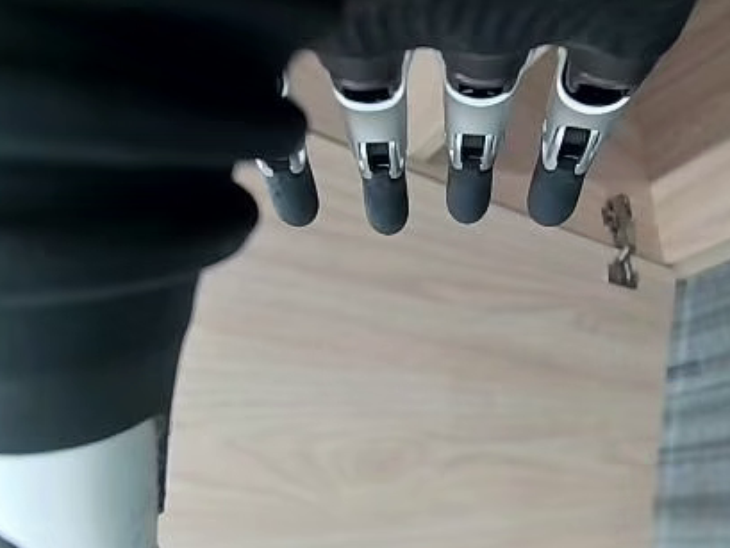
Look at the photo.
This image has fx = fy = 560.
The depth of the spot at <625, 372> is 25 inches.
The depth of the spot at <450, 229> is 20 inches.
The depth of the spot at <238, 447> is 15 inches.
